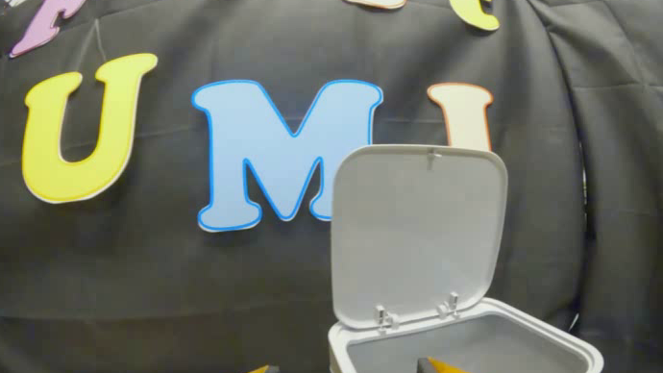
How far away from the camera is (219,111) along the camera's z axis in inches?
21.90

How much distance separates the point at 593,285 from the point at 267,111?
959 millimetres

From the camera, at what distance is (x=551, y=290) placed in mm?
683

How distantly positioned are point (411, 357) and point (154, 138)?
0.599m

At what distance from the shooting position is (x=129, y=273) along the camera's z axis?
0.486 m

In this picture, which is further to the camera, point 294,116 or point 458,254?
point 294,116

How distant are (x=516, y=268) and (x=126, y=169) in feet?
3.083

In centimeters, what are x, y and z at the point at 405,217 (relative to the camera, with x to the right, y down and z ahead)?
(7.8, 3.6, 31.2)

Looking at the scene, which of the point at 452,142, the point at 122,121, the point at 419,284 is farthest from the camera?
the point at 452,142

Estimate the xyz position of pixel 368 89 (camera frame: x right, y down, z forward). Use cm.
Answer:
(8.0, -24.8, 65.7)

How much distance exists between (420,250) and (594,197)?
0.711 m

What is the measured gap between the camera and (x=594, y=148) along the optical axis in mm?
631

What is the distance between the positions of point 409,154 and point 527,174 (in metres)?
0.594

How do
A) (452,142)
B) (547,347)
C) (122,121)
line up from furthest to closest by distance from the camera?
(452,142) → (122,121) → (547,347)

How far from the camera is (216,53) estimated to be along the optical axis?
0.566 meters

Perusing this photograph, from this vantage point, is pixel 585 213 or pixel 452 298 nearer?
pixel 452 298

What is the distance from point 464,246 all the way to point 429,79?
53.4 centimetres

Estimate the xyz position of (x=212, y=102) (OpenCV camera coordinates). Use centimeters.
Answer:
(-23.0, -19.4, 55.4)

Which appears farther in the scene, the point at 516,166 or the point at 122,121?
the point at 516,166

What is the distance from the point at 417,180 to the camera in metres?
0.310

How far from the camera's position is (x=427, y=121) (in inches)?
27.15

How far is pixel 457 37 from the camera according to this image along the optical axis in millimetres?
740

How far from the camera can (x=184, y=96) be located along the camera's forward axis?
548 mm
